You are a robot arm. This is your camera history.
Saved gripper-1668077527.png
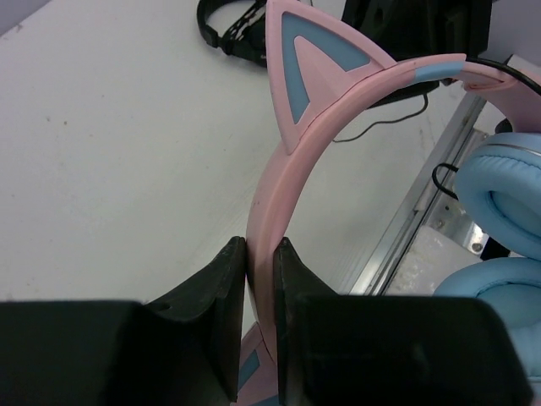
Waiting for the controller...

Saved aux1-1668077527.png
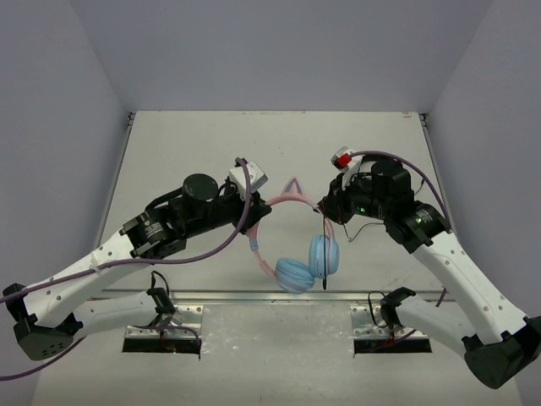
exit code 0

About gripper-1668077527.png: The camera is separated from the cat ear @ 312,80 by 11 cm.
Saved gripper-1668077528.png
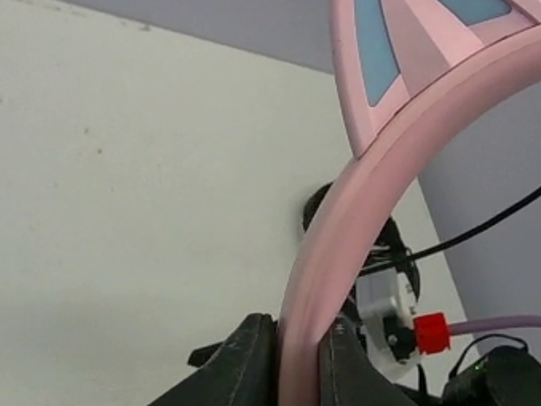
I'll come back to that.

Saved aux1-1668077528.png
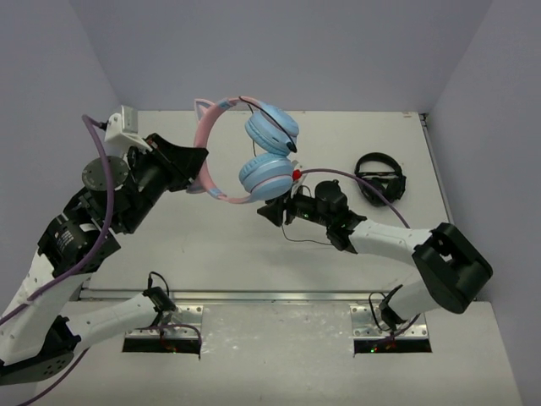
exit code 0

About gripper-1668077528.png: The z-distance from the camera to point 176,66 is 83 cm.
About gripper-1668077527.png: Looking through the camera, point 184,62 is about 55 cm away.
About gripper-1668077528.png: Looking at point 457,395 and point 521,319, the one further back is point 521,319.
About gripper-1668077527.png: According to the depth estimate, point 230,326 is 9 cm from the camera.
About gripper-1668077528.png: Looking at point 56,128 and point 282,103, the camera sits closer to point 56,128.
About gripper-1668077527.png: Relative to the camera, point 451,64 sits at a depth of 12 cm.
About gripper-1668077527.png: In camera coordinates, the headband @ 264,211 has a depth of 12 cm.
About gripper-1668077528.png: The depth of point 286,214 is 81 cm.
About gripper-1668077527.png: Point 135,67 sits 54 cm from the camera.
